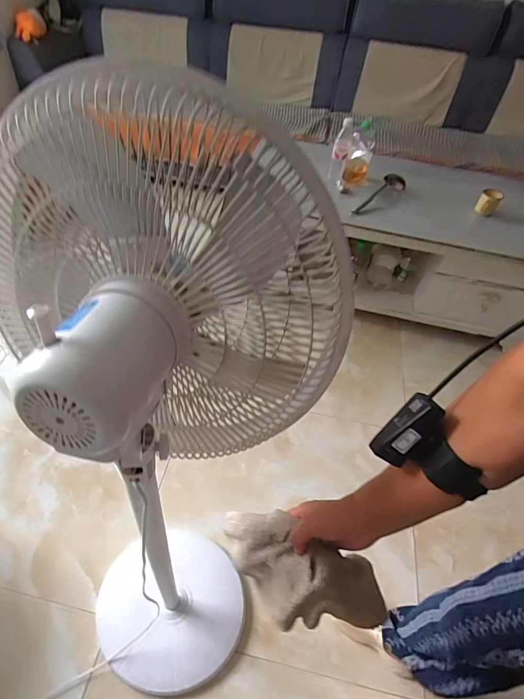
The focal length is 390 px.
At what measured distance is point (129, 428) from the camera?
289 millimetres

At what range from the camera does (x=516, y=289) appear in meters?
1.697

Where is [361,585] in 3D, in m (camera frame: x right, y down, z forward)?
(0.120, 0.292, 0.449)

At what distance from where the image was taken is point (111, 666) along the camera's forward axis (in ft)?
2.607

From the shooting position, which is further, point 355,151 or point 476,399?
point 355,151

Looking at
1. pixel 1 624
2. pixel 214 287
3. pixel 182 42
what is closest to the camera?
pixel 214 287

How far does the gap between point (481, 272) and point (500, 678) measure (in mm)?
1405

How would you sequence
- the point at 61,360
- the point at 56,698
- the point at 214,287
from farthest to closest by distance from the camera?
1. the point at 56,698
2. the point at 214,287
3. the point at 61,360

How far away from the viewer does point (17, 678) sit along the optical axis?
0.768 m

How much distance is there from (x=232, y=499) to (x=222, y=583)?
276 millimetres

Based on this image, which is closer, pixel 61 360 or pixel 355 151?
pixel 61 360

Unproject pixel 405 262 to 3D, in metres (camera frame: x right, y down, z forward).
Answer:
(0.627, -0.362, 1.859)

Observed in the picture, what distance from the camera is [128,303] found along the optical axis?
0.324m

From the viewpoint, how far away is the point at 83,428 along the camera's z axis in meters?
0.260

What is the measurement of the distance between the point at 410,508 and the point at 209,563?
787 millimetres

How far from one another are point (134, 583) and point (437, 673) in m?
0.713

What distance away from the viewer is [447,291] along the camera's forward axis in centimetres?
172.8

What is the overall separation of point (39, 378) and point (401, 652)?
3.264 ft

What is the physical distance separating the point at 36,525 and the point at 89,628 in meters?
0.351

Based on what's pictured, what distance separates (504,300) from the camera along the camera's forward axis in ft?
5.664

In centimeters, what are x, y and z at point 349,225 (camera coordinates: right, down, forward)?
(31.7, -44.3, 157.1)

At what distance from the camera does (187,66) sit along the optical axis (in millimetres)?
2452

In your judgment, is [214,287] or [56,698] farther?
[56,698]
